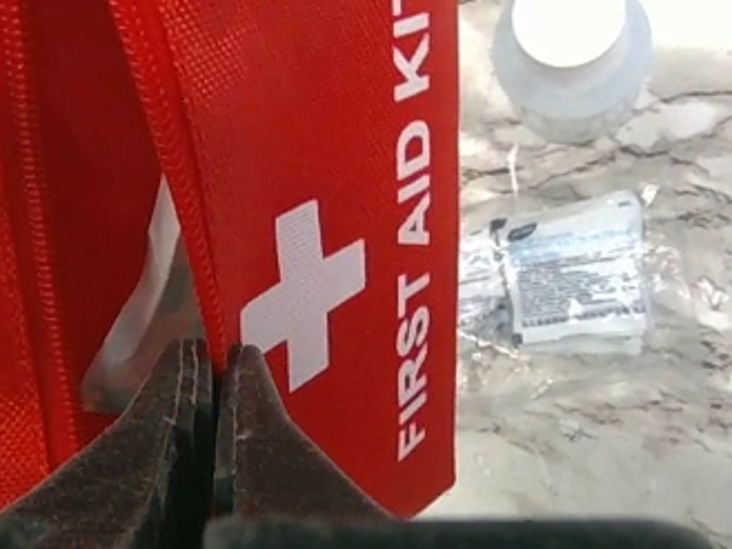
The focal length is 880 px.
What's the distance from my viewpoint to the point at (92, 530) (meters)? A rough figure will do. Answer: 0.07 m
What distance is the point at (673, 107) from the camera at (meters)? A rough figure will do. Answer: 0.33 m
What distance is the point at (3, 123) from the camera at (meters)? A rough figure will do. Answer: 0.11 m
